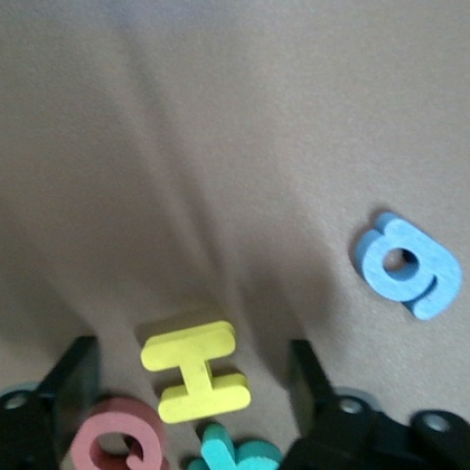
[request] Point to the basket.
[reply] not found
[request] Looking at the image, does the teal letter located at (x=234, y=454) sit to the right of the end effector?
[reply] yes
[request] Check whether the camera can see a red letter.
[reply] yes
